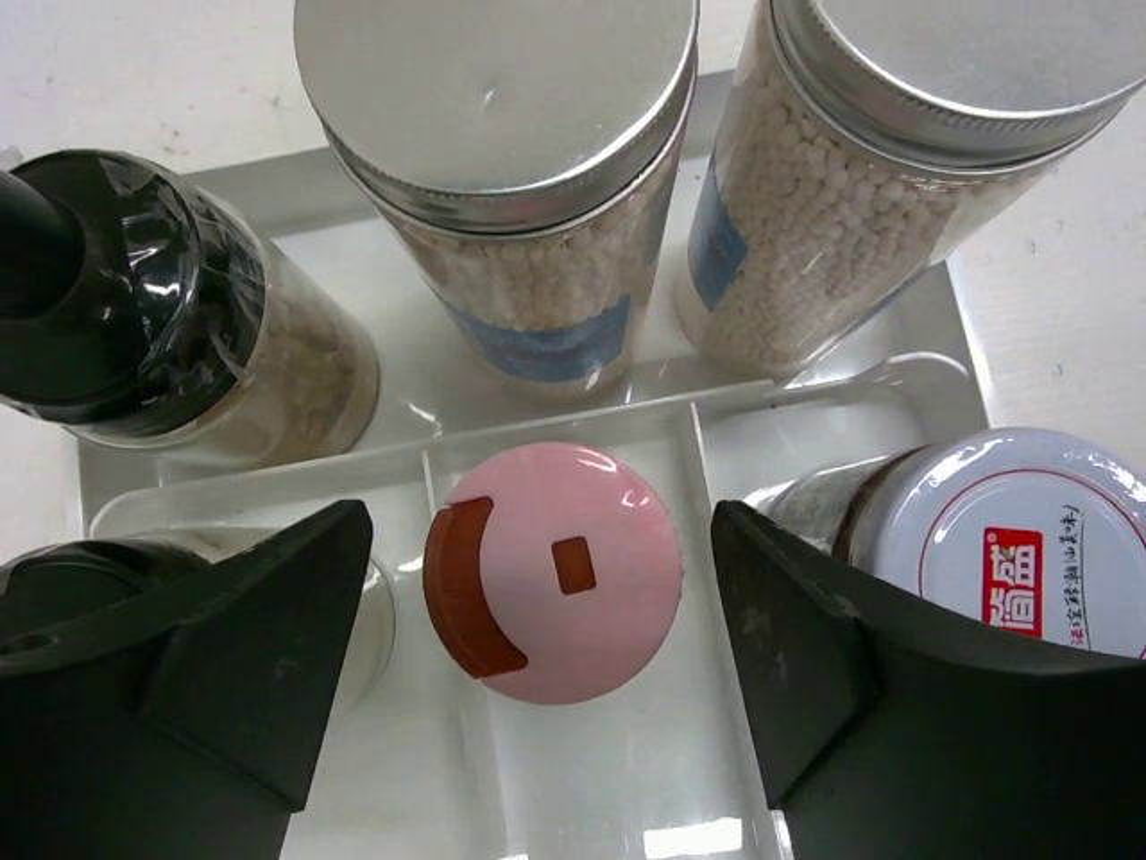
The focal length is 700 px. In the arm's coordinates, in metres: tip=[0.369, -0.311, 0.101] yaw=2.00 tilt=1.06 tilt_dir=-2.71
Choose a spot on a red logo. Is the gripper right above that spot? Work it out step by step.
Red logo: pixel (1012, 550)
Where the gripper would land: (537, 517)
Gap right in the picture ≈ 0.092 m
Gap up in the picture ≈ -0.008 m
Picture right, in the arm's axes = (cos(yaw), sin(yaw)) = (cos(2.00), sin(2.00)) = (-0.416, 0.909)
Picture up, in the arm's axes = (-sin(yaw), cos(yaw)) = (-0.909, -0.416)
Move = gap right × picture right + gap up × picture up = 0.092 × (-0.416, 0.909) + (-0.008) × (-0.909, -0.416) = (-0.031, 0.087) m
Target = tip + move = (0.369, -0.311) + (-0.031, 0.087) = (0.338, -0.224) m
Distance to move = √((-0.031)² + 0.087²) = 0.092 m
Lined up (within 0.02 m)? 0.092 ≥ 0.02, so no
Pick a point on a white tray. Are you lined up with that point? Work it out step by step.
White tray: pixel (439, 769)
Where the gripper would land: (537, 517)
Gap right in the picture ≈ -0.035 m
Gap up in the picture ≈ -0.074 m
Picture right, in the arm's axes = (cos(yaw), sin(yaw)) = (cos(2.00), sin(2.00)) = (-0.416, 0.909)
Picture up, in the arm's axes = (-sin(yaw), cos(yaw)) = (-0.909, -0.416)
Move = gap right × picture right + gap up × picture up = -0.035 × (-0.416, 0.909) + (-0.074) × (-0.909, -0.416) = (0.082, -0.001) m
Target = tip + move = (0.369, -0.311) + (0.082, -0.001) = (0.451, -0.312) m
Distance to move = √(0.082² + (-0.001)²) = 0.082 m
Lined up (within 0.02 m)? 0.082 ≥ 0.02, so no
